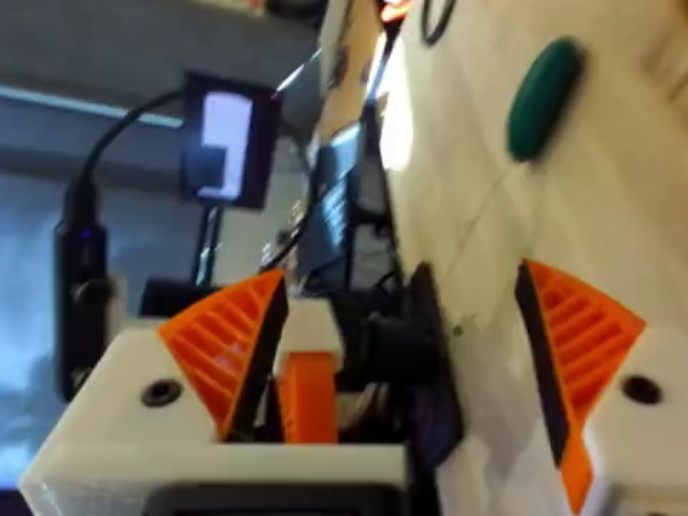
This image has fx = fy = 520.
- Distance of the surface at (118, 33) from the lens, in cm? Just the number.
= 292
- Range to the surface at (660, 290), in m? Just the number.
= 0.27
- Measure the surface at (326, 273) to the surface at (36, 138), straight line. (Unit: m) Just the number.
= 2.54
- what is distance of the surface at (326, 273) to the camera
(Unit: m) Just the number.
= 0.95
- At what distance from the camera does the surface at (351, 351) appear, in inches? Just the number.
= 17
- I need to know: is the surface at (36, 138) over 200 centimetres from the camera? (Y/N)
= Y
